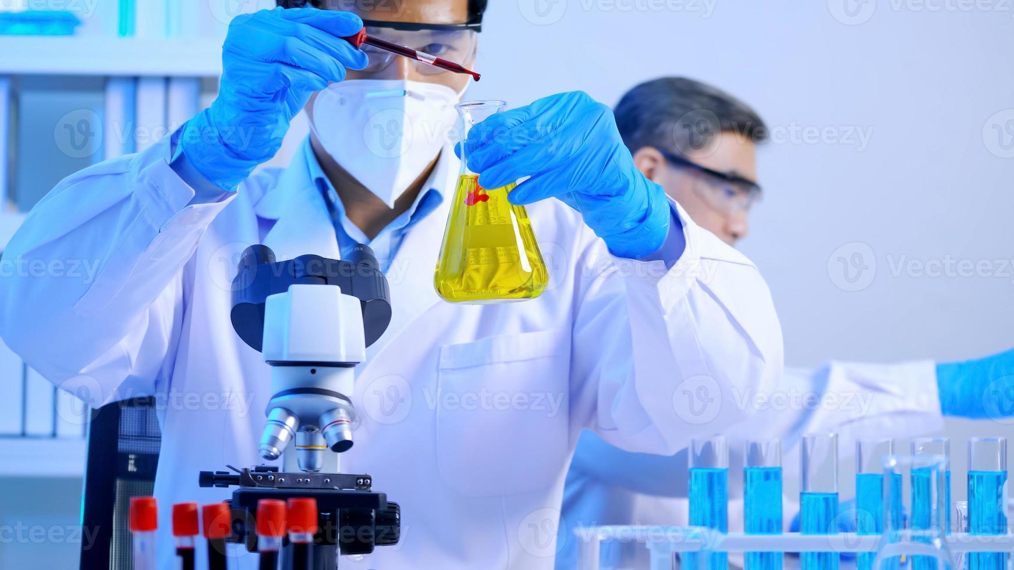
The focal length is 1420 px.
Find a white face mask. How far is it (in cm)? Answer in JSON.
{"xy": [385, 129], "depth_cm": 124.6}
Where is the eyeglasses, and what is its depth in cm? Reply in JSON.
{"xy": [423, 42], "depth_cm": 122.8}
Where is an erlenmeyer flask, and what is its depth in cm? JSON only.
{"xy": [486, 237], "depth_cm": 105.7}
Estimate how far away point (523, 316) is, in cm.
128.3
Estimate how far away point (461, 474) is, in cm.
123.3
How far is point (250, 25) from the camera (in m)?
1.107
